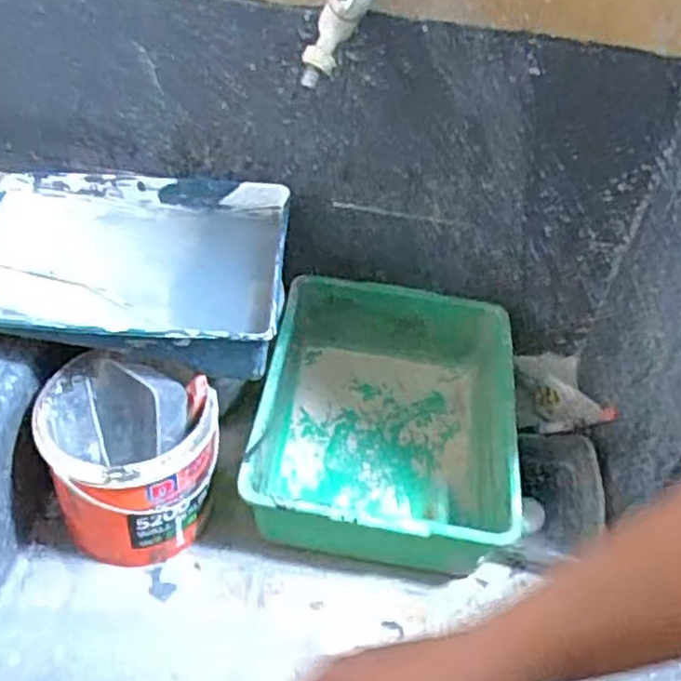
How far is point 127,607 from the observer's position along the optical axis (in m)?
0.81

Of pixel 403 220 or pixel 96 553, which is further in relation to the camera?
pixel 403 220

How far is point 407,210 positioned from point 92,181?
0.41 m

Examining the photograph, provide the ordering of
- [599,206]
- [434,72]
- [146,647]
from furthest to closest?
[599,206], [434,72], [146,647]

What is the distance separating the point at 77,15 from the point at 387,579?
0.76 metres

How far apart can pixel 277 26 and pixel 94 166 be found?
329 millimetres

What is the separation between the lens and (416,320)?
1074 mm

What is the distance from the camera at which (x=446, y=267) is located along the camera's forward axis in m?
1.04

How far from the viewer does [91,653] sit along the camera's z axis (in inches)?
30.37

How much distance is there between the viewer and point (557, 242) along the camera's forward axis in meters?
1.01

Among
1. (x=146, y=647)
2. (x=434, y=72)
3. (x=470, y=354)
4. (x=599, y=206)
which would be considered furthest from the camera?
(x=470, y=354)

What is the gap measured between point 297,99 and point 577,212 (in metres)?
0.39

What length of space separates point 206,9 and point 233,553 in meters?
0.63

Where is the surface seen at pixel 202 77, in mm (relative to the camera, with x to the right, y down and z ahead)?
(-169, -322, 894)

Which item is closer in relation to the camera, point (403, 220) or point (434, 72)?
point (434, 72)

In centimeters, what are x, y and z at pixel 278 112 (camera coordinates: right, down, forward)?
(-7.8, -28.7, 92.0)

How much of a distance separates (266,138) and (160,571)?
1.788 ft

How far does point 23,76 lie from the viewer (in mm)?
935

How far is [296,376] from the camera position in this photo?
3.528 feet

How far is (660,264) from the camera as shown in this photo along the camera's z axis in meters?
0.88

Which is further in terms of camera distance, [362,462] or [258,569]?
[362,462]

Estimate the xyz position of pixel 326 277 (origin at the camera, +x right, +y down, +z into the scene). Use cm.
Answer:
(-2.1, -8.9, 104.8)

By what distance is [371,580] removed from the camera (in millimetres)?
861
